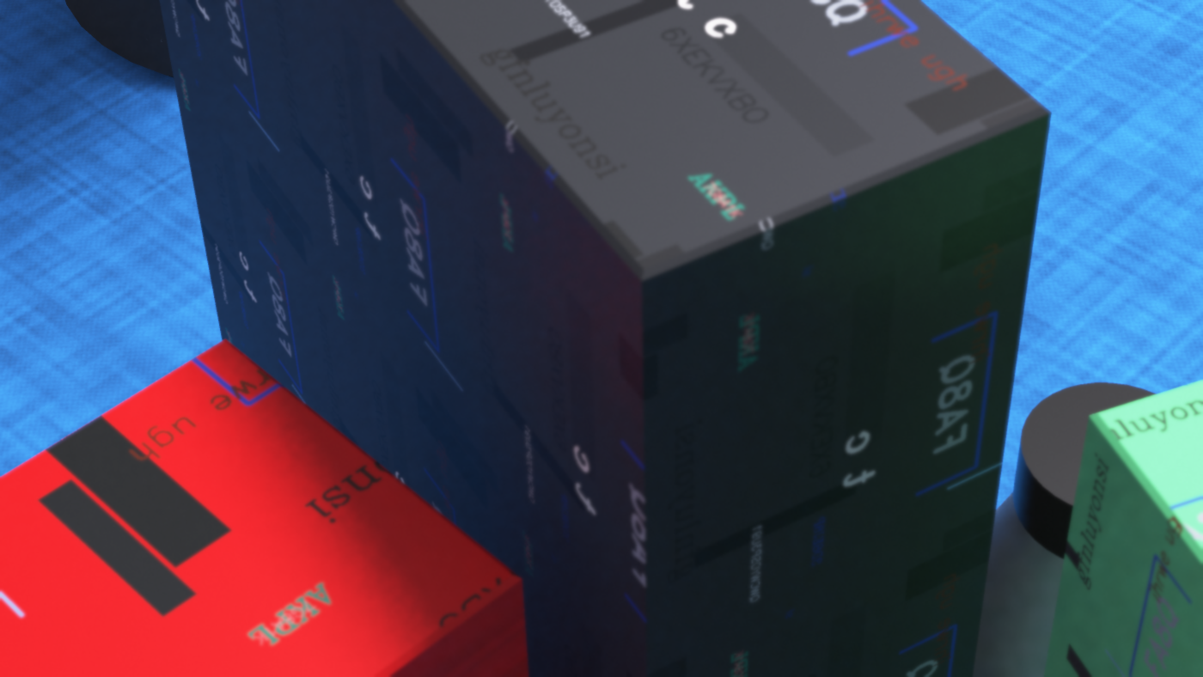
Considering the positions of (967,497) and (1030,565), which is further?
(1030,565)

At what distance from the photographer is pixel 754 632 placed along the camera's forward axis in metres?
0.327

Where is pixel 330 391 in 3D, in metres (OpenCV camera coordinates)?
(-0.047, 0.009, 0.415)

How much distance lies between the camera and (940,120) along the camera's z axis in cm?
28.8

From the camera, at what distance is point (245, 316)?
1.480ft

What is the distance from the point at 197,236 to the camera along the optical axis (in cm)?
61.1

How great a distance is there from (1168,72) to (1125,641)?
0.370 meters

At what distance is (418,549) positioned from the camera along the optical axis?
0.308 metres

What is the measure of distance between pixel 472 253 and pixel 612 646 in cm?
5.8

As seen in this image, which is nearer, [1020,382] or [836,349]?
[836,349]

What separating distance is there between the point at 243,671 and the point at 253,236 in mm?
142

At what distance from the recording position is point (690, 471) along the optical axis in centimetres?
29.6

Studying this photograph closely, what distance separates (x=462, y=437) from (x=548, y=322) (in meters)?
0.057

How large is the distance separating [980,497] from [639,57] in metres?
0.084

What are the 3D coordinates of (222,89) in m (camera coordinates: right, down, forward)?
(-0.064, -0.042, 0.403)

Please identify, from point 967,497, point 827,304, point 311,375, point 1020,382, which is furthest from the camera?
point 1020,382

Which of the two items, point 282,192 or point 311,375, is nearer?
point 282,192

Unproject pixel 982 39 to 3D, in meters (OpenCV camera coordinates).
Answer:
(0.106, -0.084, 0.664)

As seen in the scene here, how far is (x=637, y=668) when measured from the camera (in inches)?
12.68

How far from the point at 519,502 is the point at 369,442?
0.224 ft

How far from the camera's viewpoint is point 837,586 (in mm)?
330

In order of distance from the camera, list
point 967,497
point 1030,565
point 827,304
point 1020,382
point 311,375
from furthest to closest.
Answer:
point 1020,382 → point 311,375 → point 1030,565 → point 967,497 → point 827,304

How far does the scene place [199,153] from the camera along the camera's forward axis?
435 mm
